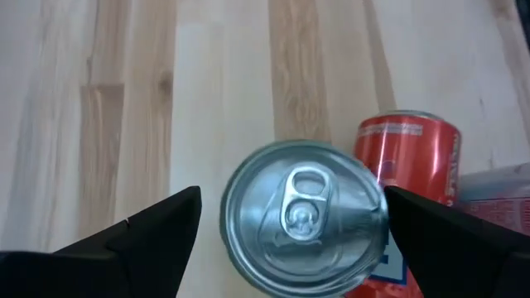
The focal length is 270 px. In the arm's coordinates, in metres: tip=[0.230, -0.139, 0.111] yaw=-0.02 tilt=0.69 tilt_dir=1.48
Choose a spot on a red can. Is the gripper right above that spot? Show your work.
Red can: at (420, 168)
Spot straight below the gripper: (292, 197)
Gap right in the image: about 0.077 m
Gap up in the image: about 0.022 m
Image right, in the arm's axes = (cos(yaw), sin(yaw)) = (cos(-0.02), sin(-0.02)) = (1.000, -0.020)
Image up, in the arm's axes = (-sin(yaw), cos(yaw)) = (0.020, 1.000)
Move = gap right * image right + gap up * image up = 0.077 * (1.000, -0.020) + 0.022 * (0.020, 1.000) = (0.077, 0.020) m
Goal = tip + move = (0.230, -0.139) + (0.077, 0.020) = (0.307, -0.119) m
Length of the move = sqrt(0.077^2 + 0.020^2) = 0.080 m
Lined up (within 0.02 m)? 0.080 >= 0.02, so no
